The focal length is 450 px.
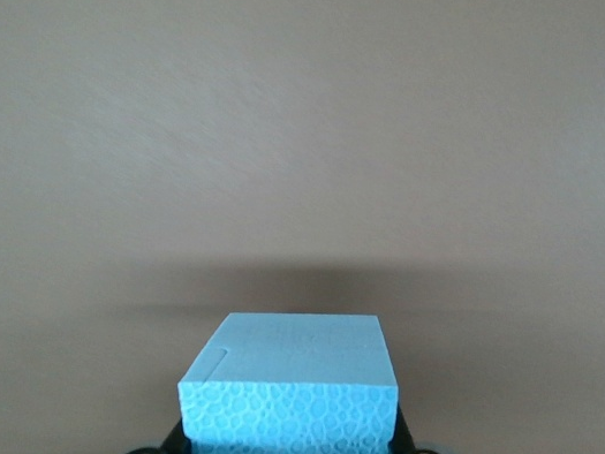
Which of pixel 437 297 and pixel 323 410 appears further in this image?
pixel 437 297

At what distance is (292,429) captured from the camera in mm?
129

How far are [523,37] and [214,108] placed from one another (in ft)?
0.576

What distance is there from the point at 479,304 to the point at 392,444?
15.8cm

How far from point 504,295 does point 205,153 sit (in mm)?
189

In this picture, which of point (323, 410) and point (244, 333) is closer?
point (323, 410)

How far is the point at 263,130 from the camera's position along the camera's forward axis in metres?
0.242

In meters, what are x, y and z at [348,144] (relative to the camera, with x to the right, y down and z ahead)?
(0.025, -0.045, 0.245)

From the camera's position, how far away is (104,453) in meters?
0.247

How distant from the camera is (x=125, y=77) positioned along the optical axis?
0.235 metres

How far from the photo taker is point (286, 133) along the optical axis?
0.243 meters

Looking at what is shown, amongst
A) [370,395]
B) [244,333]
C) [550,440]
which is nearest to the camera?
[370,395]

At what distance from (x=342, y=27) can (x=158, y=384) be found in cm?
21.8

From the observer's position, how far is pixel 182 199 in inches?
9.50

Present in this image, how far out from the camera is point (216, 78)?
239 millimetres

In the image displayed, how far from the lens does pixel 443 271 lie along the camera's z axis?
254 mm

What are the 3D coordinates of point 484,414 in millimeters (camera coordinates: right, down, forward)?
(112, 115, 263)

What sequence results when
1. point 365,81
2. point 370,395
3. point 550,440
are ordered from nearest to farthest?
1. point 370,395
2. point 365,81
3. point 550,440

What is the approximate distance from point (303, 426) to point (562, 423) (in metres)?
0.225

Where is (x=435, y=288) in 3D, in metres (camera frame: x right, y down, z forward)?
(0.077, 0.036, 0.254)

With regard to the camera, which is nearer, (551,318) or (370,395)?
(370,395)

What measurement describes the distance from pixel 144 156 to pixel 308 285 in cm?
11.1

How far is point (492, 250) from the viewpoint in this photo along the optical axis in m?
0.256
